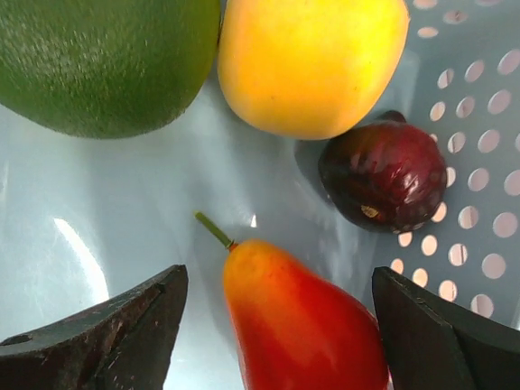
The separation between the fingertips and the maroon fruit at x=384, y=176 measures 57 mm.
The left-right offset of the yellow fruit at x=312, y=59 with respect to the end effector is 11 mm to the right.
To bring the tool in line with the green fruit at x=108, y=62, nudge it left.
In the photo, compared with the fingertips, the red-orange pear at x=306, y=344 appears lower.
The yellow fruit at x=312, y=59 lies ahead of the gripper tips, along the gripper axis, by 20 mm.
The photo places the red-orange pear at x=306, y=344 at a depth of 108 mm.
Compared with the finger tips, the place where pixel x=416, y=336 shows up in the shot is lower.
